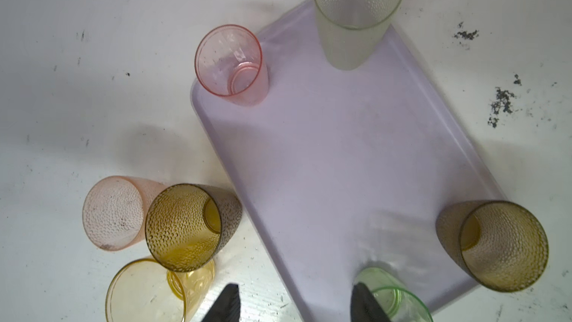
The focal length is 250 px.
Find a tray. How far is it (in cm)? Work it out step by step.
Position in the image: (351, 157)
Opposite edges: (268, 26), (433, 311)
Size in the image = sqrt((433 - 268)^2 + (311 - 26)^2) = 329 px
True size ≈ 39.1 cm
Depth = focal length * true size / size in the image = 250 * 39.1 / 329 = 29.7 cm
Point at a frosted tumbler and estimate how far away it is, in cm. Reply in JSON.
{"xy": [230, 67], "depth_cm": 34.9}
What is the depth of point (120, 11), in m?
0.38
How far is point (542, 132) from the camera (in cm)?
30.1
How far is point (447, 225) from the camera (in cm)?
25.4
